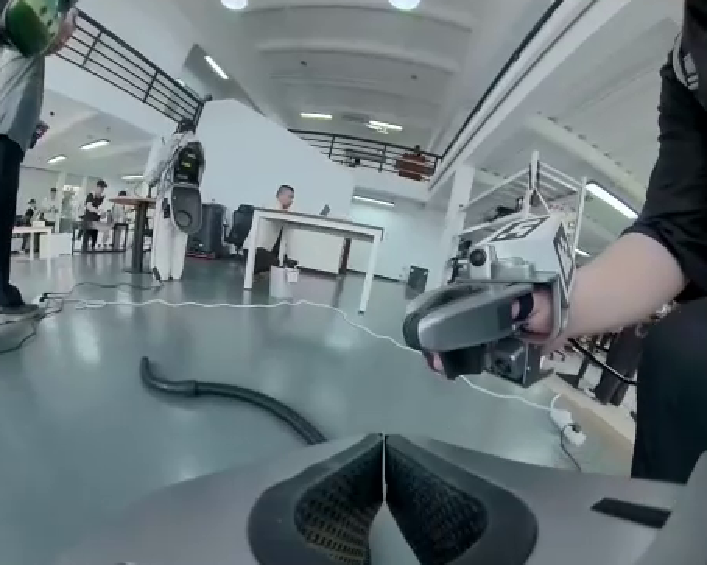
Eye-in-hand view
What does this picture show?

It shows a large indoor hall with several people and tables, seen from behind a gripper, with someone's arm on the right holding a handheld device with black-and-white markers.

I'd like to know the distance between the spot at pixel x=235, y=396 and the spot at pixel x=173, y=254. Give it in m. Leave out the unit.

2.13

Calculate the distance from the table seen at x=307, y=218 to the spot at pixel x=520, y=411. Give it in m. Leave out the unit.

2.02

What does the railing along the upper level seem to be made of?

It seems to be made of dark painted metal.

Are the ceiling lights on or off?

On

